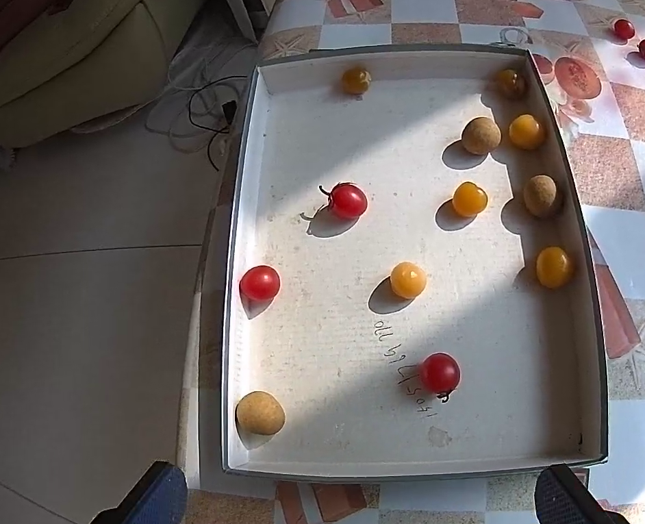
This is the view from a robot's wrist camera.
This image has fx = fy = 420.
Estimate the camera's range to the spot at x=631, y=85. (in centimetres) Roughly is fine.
27 cm

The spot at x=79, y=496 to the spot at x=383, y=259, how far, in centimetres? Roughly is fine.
106 cm

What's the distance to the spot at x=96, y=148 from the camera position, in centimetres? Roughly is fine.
123 cm

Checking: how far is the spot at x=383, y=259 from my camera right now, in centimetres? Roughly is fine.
26 cm

